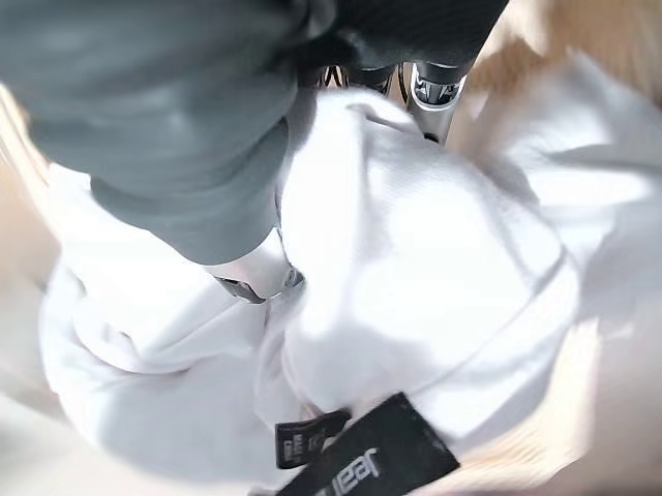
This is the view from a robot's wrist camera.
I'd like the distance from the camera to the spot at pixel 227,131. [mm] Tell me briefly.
Somewhere near 63 millimetres.

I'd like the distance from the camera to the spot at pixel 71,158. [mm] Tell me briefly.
Somewhere near 66 millimetres.

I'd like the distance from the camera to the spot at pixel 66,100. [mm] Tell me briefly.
Somewhere near 53 millimetres.

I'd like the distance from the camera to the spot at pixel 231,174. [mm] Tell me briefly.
Somewhere near 74 millimetres.

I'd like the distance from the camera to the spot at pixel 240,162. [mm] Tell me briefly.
Somewhere near 74 millimetres.

